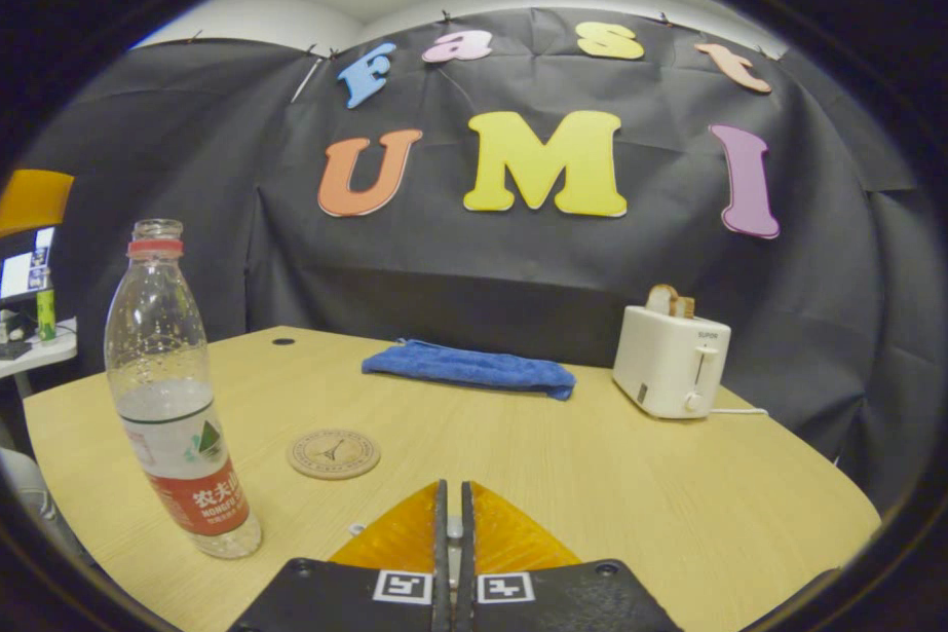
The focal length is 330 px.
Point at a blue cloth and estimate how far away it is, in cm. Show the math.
Location: (467, 367)
Edge pixels: (375, 354), (576, 382)
Span in pixels = √((576 - 375)² + (382 - 354)²) = 203 px
Real span ≈ 35.1 cm
Distance from the camera = focal length × real span / span in pixels = 330 × 35.1 / 203 = 57.1 cm
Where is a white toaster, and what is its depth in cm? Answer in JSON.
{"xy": [670, 362], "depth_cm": 38.3}
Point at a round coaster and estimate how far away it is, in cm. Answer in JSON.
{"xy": [333, 454], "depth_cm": 27.6}
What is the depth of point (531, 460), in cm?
30.3
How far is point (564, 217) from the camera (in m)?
0.60
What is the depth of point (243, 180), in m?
0.80
